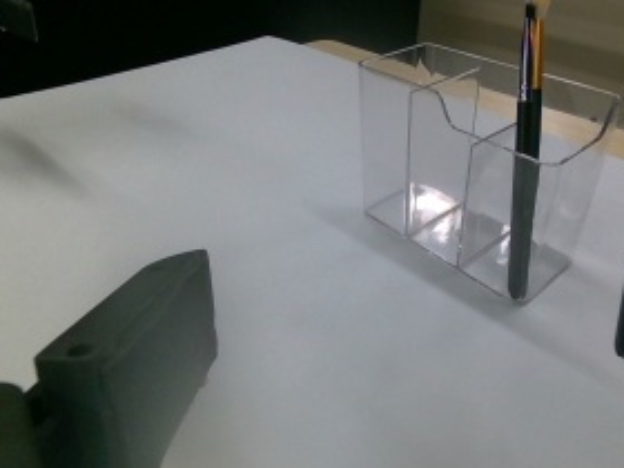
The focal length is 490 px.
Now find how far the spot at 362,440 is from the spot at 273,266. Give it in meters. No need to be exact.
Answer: About 0.12 m
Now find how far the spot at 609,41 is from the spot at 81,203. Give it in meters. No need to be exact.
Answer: About 1.44 m
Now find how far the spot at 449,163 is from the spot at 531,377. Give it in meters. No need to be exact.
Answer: About 0.11 m
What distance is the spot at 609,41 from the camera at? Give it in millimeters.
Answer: About 1265 mm
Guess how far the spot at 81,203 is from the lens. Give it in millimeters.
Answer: About 366 mm
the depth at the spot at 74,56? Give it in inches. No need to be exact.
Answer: About 37 in
